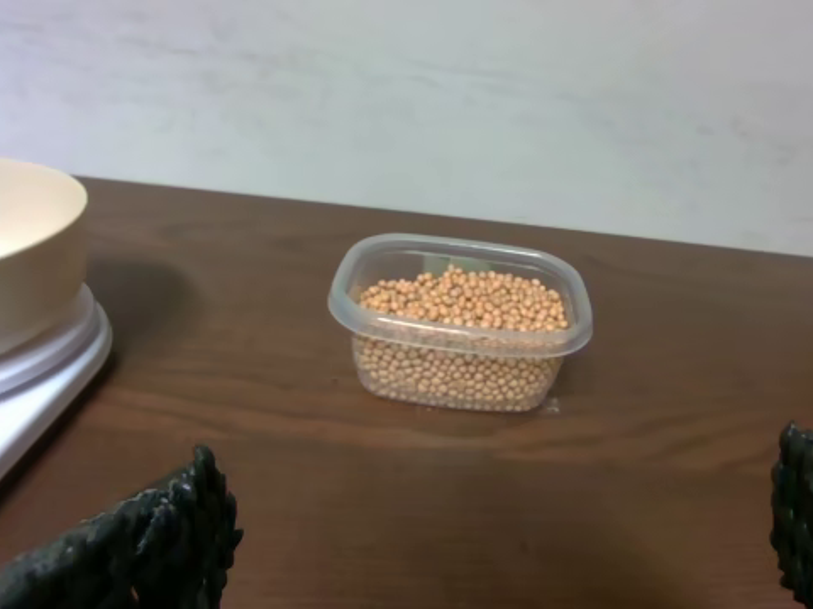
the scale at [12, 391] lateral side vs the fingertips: left
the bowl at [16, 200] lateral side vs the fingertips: left
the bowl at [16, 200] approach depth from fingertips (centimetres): 25.5
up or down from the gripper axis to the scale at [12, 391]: down
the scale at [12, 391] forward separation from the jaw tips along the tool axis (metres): 0.163
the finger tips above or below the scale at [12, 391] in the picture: below
